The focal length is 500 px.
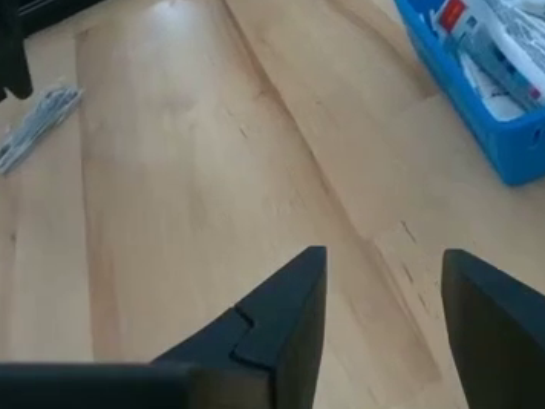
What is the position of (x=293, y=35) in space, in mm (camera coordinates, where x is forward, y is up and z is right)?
(356, 122, 16)

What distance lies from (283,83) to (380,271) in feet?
0.52

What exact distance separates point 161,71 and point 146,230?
0.501 ft

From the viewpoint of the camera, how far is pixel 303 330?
7.3 cm

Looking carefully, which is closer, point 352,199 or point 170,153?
point 352,199

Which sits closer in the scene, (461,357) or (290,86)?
(461,357)

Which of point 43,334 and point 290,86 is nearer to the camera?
point 43,334

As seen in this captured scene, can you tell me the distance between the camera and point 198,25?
414 millimetres

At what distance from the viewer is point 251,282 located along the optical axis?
24.2cm

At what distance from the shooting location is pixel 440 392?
180mm

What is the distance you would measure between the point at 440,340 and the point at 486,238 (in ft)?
0.17

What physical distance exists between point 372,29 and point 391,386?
0.773 feet

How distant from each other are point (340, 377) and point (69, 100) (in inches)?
12.14

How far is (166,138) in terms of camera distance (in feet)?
1.10

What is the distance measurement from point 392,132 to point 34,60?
35.9 cm

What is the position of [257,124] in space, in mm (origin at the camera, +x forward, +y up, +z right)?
(310, 49, -8)

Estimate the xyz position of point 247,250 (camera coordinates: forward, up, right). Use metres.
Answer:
(0.254, -0.023, -0.011)

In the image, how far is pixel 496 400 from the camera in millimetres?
75

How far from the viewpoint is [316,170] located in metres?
0.27

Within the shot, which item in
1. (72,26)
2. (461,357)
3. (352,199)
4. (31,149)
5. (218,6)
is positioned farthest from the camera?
(72,26)

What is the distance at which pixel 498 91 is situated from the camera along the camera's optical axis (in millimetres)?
230

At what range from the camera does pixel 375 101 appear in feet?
0.93

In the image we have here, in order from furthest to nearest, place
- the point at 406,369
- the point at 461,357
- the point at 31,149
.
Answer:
the point at 31,149
the point at 406,369
the point at 461,357
